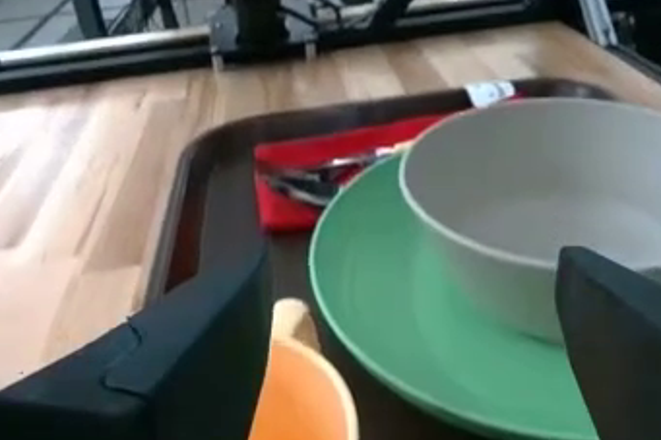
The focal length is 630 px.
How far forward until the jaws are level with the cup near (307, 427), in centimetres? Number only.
7.1

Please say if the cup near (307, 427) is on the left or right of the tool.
left

